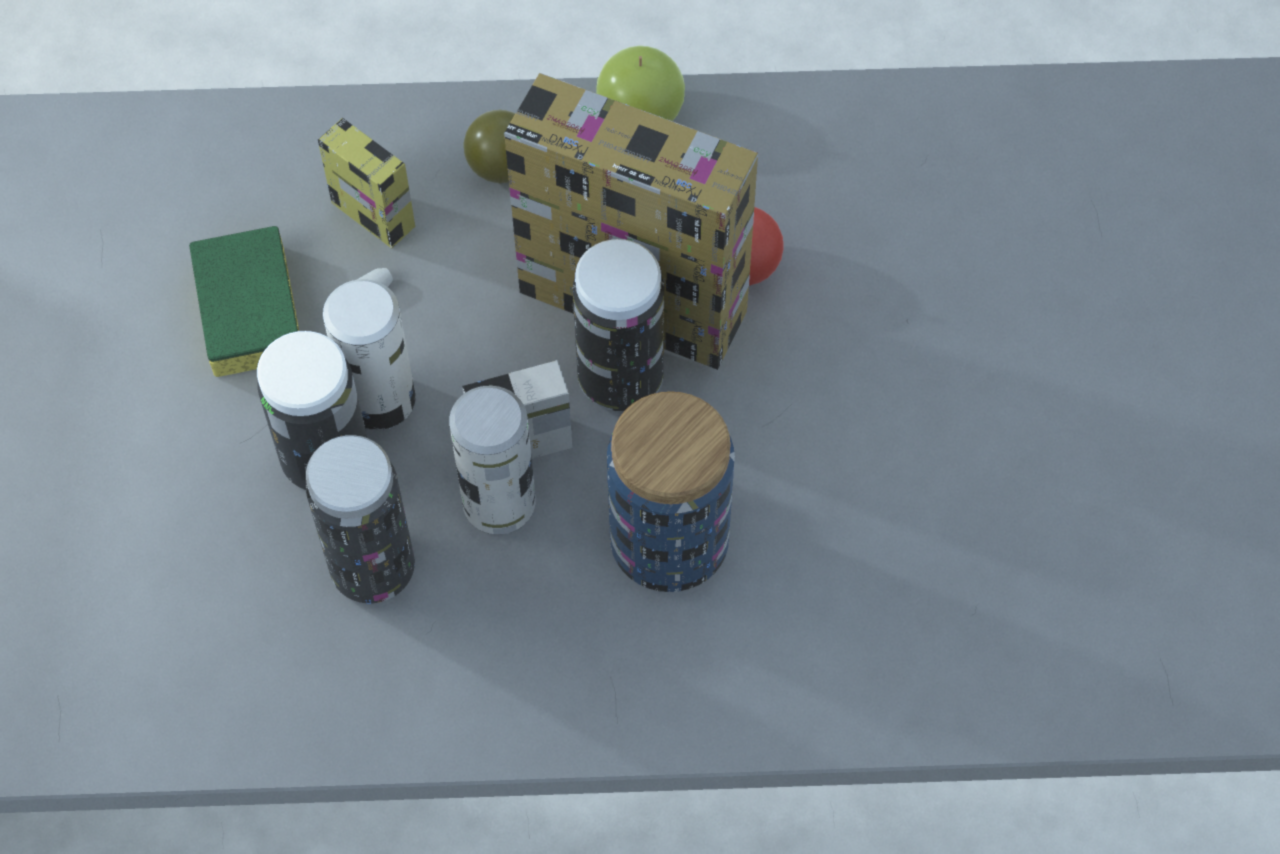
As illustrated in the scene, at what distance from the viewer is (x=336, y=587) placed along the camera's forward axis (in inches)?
64.43

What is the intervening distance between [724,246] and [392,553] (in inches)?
12.22

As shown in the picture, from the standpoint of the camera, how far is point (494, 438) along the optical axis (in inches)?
61.00

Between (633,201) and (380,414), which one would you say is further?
(380,414)

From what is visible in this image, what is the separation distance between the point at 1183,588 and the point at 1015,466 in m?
0.149

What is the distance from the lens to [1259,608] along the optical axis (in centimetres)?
163.4

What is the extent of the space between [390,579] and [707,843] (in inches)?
32.52

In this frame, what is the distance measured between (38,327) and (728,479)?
569mm

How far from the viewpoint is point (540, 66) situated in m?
2.792

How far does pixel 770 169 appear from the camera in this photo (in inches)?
71.37

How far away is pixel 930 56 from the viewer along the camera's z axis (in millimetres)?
2797

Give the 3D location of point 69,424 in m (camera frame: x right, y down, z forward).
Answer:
(-0.424, -0.002, 1.708)

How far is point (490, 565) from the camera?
1653 millimetres

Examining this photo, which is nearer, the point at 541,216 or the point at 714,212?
the point at 714,212

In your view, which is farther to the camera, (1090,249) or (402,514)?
(1090,249)

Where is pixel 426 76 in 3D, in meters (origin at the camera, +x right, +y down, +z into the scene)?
(-0.259, -0.425, 2.786)

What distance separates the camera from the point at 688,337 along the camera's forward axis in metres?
1.704
